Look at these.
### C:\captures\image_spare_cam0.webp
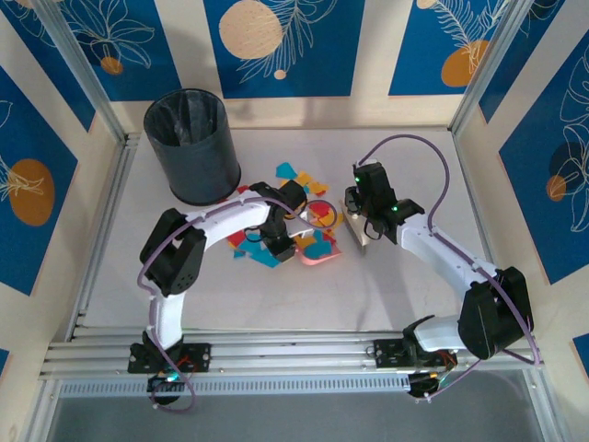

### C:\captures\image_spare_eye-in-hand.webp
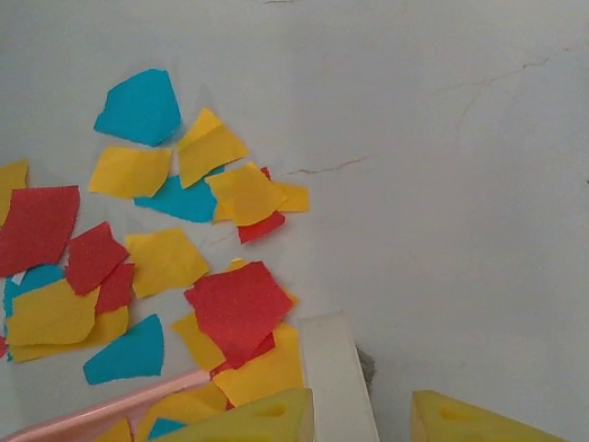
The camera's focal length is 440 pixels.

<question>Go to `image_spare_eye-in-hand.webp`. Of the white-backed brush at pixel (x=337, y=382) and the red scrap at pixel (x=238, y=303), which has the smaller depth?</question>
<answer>white-backed brush</answer>
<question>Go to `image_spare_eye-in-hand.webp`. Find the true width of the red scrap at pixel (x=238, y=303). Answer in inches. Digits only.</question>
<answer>2.1</answer>
